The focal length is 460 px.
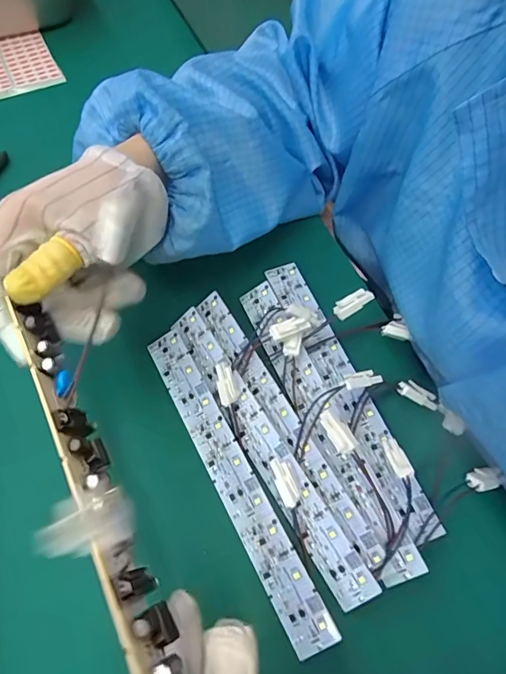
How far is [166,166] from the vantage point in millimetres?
252

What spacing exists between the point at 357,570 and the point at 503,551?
105 millimetres

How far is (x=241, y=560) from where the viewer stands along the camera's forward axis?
270mm

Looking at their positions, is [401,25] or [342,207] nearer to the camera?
[401,25]

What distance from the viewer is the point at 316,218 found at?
381mm

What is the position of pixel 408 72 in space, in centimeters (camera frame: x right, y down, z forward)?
(8.7, -15.1, 26.3)

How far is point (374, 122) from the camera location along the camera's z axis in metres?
0.296

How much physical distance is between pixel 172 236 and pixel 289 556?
0.194m

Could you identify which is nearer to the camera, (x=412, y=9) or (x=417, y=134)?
(x=412, y=9)

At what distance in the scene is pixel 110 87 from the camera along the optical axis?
262mm

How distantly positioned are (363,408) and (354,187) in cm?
16.3

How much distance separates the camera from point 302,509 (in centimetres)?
26.5

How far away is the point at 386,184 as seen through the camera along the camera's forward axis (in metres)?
0.335

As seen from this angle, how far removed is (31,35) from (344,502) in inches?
22.27

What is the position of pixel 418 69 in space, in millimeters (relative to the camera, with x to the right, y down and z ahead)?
(90, -149, 258)

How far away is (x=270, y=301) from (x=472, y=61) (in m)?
0.175

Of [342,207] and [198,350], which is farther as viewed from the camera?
[342,207]

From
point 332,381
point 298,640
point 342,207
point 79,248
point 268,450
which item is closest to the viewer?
point 79,248

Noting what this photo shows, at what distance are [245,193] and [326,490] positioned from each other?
0.635 feet

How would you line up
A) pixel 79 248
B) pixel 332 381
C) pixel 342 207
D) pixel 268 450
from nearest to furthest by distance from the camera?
pixel 79 248
pixel 268 450
pixel 332 381
pixel 342 207

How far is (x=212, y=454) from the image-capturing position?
0.279 metres

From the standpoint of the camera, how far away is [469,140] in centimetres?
20.7

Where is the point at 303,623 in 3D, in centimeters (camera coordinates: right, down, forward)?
(2.4, 14.4, 24.4)
